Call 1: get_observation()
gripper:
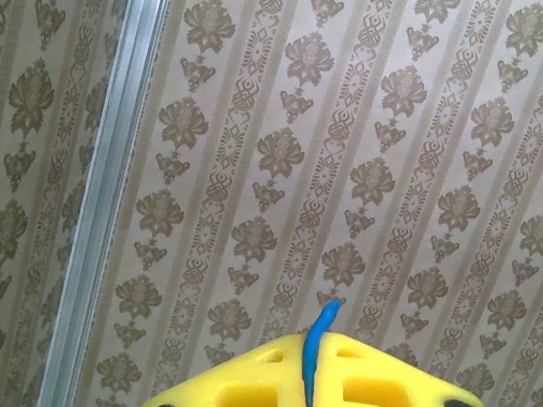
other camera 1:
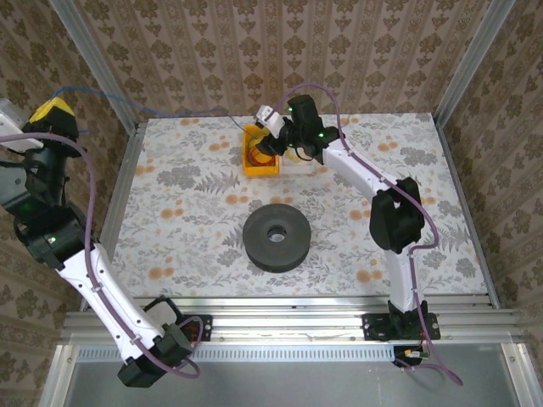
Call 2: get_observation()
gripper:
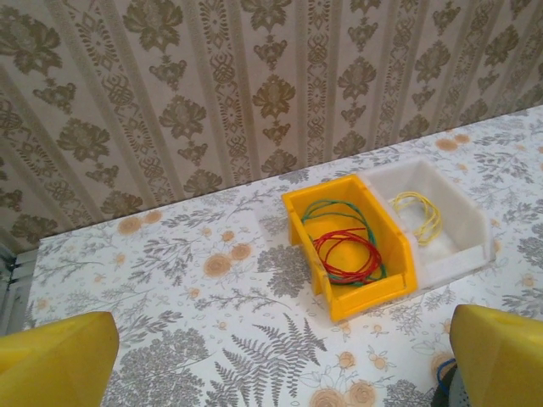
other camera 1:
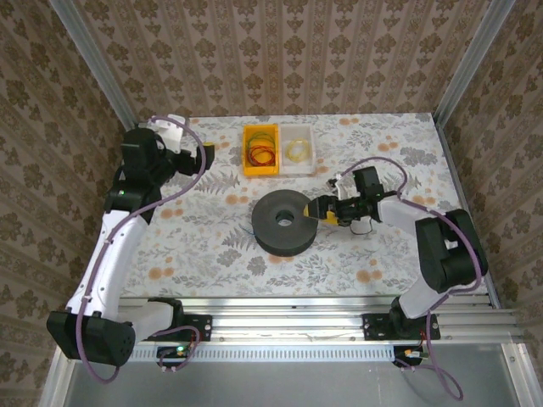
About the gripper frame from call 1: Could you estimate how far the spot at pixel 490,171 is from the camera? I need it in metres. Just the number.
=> 0.602
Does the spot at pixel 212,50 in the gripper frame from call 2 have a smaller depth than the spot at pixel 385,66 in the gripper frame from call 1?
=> Yes.
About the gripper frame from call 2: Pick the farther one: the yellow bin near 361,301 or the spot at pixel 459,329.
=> yellow bin near 361,301
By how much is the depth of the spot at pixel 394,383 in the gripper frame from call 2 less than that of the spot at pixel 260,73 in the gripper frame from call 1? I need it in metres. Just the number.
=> 0.204
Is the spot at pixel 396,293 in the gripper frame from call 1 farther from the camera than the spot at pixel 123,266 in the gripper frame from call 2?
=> Yes.
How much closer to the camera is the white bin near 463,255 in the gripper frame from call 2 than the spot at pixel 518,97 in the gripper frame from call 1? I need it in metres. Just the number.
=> 0.146
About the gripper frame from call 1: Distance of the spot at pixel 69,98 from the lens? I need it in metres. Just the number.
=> 0.458
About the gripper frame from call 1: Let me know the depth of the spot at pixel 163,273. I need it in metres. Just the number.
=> 0.638
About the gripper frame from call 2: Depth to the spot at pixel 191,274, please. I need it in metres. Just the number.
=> 0.489
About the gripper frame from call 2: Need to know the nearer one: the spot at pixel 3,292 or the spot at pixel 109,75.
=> spot at pixel 109,75
